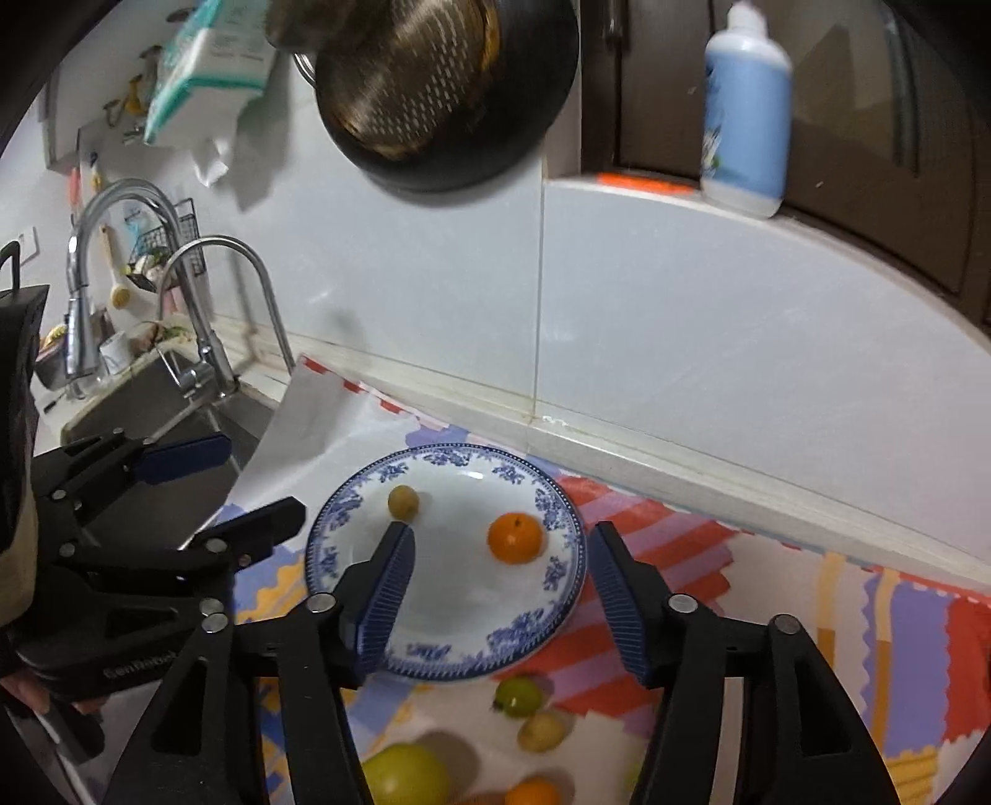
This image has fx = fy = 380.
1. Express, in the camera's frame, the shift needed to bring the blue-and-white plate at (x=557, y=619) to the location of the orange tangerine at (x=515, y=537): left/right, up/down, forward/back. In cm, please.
left by 2.7, up by 5.0, forward by 3.2
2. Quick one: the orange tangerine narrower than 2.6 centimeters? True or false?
false
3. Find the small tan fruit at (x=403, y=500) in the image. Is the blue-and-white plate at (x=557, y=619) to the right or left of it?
right
